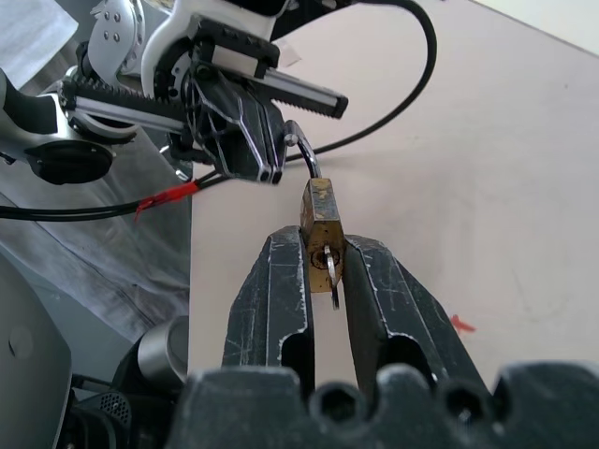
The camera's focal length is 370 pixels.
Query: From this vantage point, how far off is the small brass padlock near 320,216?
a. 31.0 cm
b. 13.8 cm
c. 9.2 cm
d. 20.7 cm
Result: c.
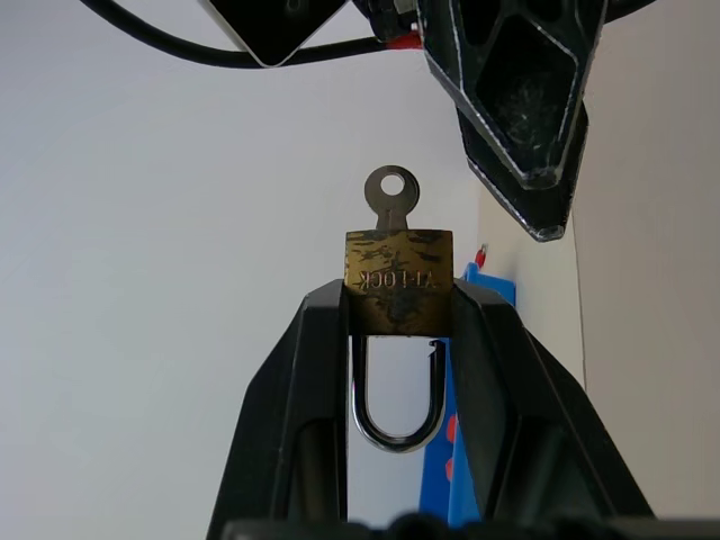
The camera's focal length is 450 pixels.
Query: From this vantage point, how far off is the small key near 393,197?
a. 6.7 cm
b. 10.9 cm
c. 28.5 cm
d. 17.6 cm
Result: b.
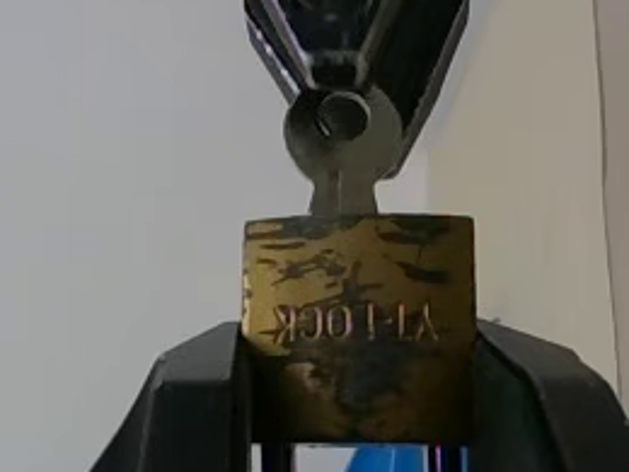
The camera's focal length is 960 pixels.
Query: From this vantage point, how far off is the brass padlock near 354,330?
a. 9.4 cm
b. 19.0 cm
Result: a.
